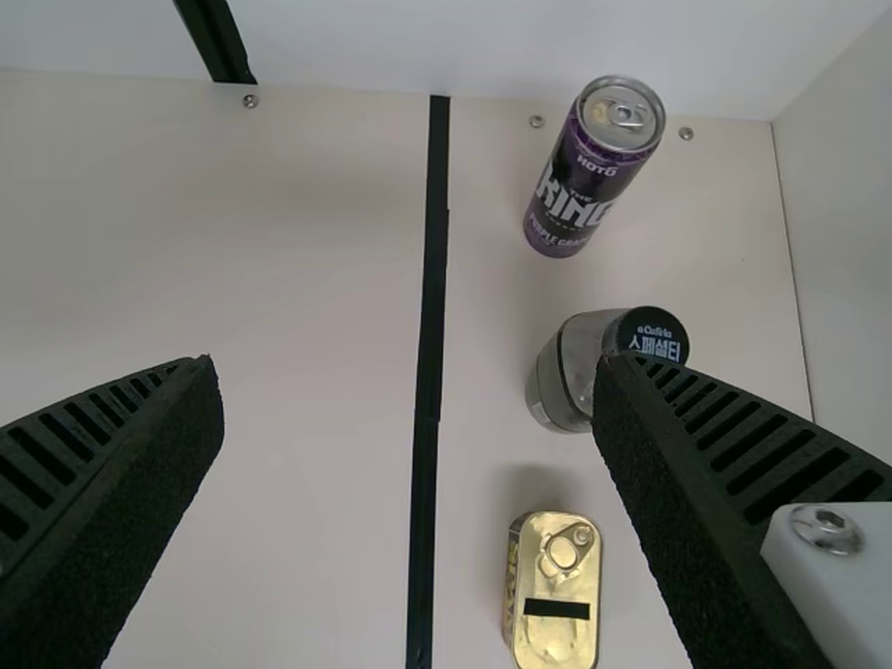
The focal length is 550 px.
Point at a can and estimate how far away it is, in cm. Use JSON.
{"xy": [615, 124], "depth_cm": 32.2}
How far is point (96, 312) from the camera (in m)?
0.423
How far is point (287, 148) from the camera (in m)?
0.473
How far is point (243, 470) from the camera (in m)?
0.398
